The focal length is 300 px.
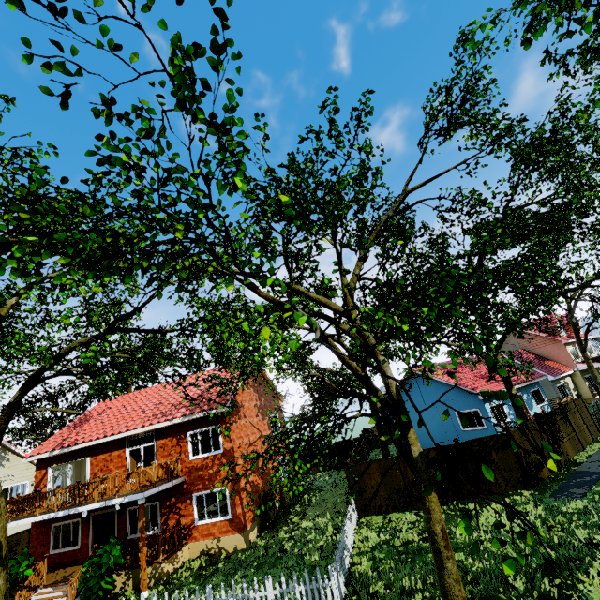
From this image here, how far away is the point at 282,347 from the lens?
24.1 feet

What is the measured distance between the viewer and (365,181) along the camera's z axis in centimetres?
920

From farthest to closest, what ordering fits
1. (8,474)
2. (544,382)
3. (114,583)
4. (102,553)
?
(544,382) > (8,474) > (114,583) > (102,553)

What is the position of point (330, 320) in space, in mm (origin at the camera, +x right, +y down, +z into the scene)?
(1087, 719, 10703)

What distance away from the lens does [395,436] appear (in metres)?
3.55

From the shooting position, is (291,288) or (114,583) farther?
(114,583)

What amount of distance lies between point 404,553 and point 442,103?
1564 centimetres

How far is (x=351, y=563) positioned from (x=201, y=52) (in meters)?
14.6

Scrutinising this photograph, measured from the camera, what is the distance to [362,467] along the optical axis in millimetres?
15609

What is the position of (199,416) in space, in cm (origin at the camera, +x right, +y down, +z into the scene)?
(-542, 627, 1612)

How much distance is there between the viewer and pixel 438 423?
82.0 feet

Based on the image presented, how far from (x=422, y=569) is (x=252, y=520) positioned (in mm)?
9264

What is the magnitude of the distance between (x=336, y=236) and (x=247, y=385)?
1345 cm

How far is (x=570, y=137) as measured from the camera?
11.4 metres

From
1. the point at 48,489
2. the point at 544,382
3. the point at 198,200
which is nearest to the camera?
the point at 198,200

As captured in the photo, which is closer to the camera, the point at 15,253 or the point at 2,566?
the point at 15,253

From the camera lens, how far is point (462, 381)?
2419 centimetres

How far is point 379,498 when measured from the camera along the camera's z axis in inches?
591

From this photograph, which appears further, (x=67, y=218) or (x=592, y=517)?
(x=592, y=517)

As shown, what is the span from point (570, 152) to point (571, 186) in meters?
2.30

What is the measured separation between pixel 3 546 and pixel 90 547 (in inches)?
435

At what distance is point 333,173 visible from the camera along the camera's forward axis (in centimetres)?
930

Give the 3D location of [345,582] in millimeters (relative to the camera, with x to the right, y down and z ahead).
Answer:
(1449, 9010, 9562)
